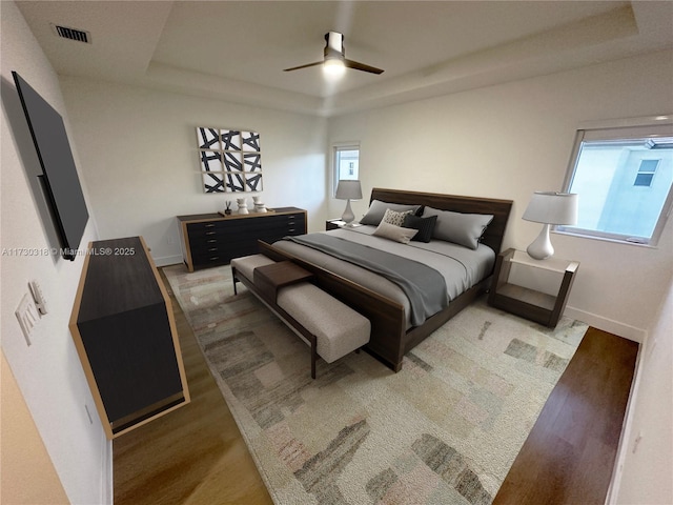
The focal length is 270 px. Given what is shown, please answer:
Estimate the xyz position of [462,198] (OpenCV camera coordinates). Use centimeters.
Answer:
(159, -69, 342)

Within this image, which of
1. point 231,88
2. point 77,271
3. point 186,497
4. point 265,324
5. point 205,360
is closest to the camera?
point 186,497

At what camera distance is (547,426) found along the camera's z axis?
5.45 ft

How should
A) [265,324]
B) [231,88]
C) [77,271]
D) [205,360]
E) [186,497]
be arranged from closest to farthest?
[186,497]
[77,271]
[205,360]
[265,324]
[231,88]

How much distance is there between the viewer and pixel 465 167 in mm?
3404

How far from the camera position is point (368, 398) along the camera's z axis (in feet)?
5.94

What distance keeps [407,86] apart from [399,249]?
2044 millimetres

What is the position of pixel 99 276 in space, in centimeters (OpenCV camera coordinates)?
(-164, 16, 187)

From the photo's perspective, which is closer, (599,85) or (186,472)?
(186,472)

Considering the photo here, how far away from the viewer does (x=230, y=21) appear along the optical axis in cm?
214

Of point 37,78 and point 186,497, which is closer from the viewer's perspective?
point 186,497

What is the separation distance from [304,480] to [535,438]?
4.44 ft

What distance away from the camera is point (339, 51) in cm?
234

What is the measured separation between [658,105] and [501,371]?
2.44 meters

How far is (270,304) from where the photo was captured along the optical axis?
2.45 m

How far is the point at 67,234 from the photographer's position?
133 centimetres

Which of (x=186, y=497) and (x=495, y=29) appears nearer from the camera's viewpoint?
(x=186, y=497)

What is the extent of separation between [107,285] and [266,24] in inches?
90.0

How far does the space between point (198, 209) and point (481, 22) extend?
399cm

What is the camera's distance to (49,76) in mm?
2316

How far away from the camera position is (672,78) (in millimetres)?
2057

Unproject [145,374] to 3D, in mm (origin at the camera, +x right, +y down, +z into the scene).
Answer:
(-1090, 694, 1542)

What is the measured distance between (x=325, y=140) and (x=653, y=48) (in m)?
4.18
